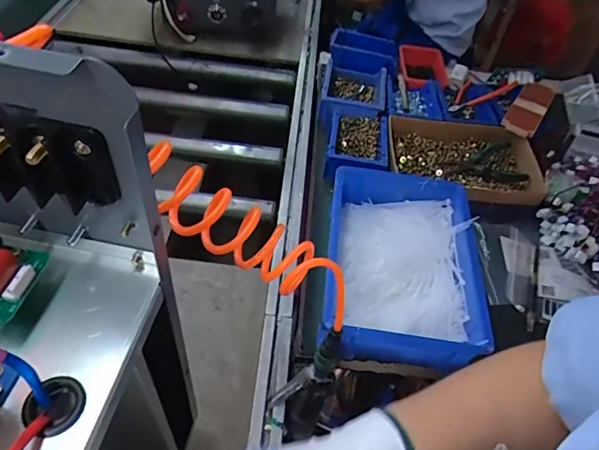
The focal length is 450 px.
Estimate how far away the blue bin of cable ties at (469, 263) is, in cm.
64.5
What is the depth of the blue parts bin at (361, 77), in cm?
89.1
